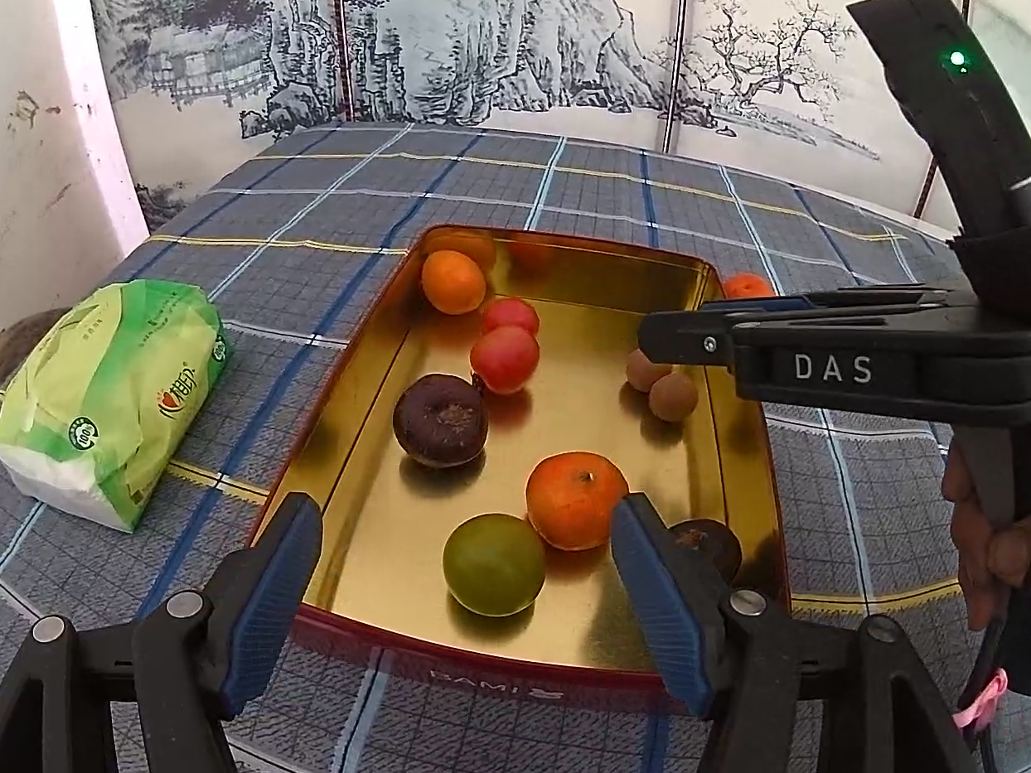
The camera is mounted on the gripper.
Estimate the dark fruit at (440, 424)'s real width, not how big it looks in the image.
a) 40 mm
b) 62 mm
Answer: a
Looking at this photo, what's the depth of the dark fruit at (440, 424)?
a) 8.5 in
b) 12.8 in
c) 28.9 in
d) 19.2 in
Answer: a
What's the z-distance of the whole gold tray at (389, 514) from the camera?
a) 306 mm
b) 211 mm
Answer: b
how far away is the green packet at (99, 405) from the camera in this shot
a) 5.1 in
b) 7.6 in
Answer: b
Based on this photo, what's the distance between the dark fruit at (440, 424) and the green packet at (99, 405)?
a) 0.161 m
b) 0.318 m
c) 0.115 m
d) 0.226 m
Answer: a
